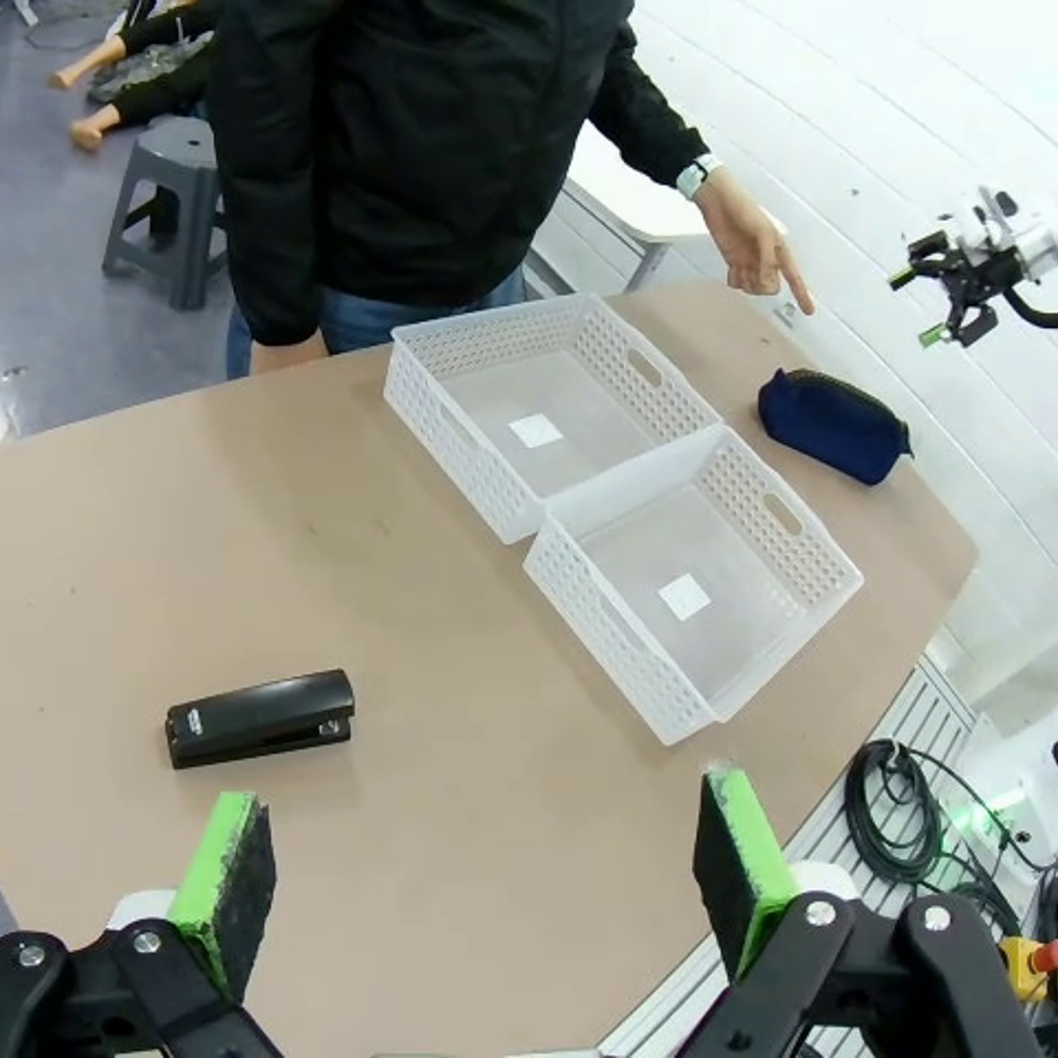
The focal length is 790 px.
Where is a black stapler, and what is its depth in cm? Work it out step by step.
Location: (307, 710)
Endpoints: (169, 736), (353, 703)
Size in the image = √((353 − 169)² + (736 − 703)²) = 187 px
True size ≈ 11.4 cm
Distance = focal length × true size / size in the image = 790 × 11.4 / 187 = 48.2 cm
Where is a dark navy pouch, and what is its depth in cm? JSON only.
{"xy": [816, 413], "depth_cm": 89.8}
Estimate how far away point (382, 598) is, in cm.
59.8
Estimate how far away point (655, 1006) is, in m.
0.52
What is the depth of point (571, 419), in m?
0.80
